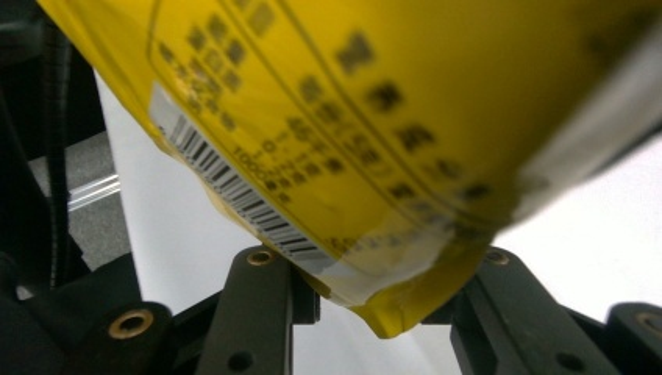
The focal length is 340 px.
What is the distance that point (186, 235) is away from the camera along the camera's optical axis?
180 mm

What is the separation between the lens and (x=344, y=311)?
14.7 centimetres

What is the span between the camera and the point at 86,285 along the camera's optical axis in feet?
0.768

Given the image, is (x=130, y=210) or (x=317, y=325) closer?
(x=317, y=325)

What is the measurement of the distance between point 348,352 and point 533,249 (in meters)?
0.095

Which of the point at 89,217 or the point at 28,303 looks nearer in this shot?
the point at 28,303

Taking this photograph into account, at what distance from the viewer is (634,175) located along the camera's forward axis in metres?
0.172

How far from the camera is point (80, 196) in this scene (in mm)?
1106

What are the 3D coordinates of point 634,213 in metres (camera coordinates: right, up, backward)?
(0.145, -0.012, -0.159)

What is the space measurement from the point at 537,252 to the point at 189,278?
0.163 meters

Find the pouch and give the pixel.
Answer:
[375,117]

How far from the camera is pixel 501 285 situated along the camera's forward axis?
0.214 feet

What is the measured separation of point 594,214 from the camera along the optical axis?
0.161m

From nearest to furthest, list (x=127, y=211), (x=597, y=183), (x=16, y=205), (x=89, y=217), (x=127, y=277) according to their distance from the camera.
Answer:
1. (x=597, y=183)
2. (x=127, y=211)
3. (x=127, y=277)
4. (x=16, y=205)
5. (x=89, y=217)

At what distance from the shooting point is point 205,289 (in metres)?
0.160

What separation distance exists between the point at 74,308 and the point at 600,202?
0.308 metres

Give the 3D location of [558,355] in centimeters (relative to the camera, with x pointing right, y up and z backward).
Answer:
(3.4, -2.5, -5.0)

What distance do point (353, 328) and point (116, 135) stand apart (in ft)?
0.689
